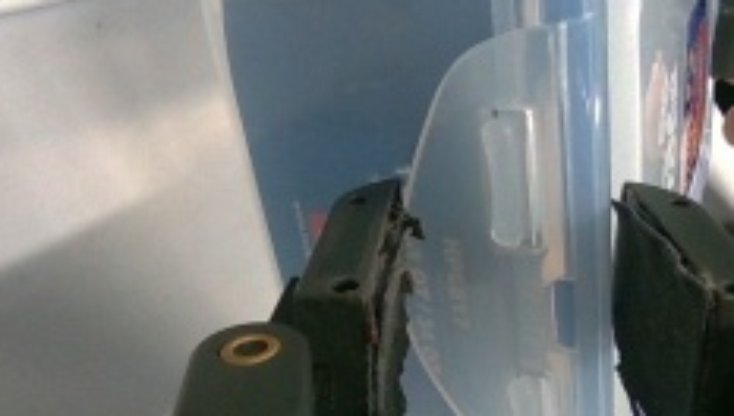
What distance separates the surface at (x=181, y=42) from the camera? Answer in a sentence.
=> The picture puts the surface at (x=181, y=42) at a depth of 18.0 centimeters.
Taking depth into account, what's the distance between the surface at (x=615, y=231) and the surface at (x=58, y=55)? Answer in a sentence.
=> The straight-line distance between the surface at (x=615, y=231) and the surface at (x=58, y=55) is 12.3 centimeters.
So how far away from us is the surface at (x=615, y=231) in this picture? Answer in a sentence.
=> The distance between the camera and the surface at (x=615, y=231) comes out to 10.1 centimeters.
